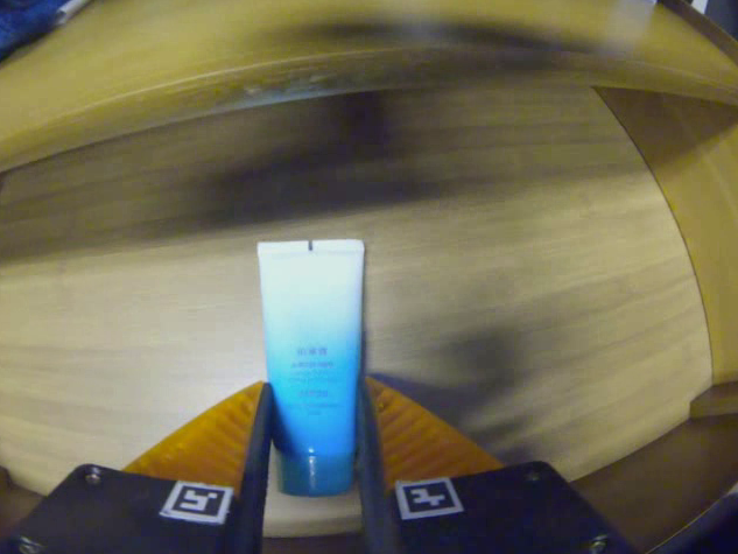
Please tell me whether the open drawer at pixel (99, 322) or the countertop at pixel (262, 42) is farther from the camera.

The open drawer.

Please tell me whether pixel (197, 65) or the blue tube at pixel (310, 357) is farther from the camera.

The blue tube at pixel (310, 357).

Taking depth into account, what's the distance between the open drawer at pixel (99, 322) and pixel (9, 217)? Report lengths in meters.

~0.133 m.

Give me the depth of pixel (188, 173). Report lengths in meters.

~0.198 m.

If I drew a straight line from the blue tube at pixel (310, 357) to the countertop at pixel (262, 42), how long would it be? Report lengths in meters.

~0.122 m.

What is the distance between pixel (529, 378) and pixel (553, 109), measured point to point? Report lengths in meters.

~0.211 m.

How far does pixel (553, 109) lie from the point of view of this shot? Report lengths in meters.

~0.232 m.

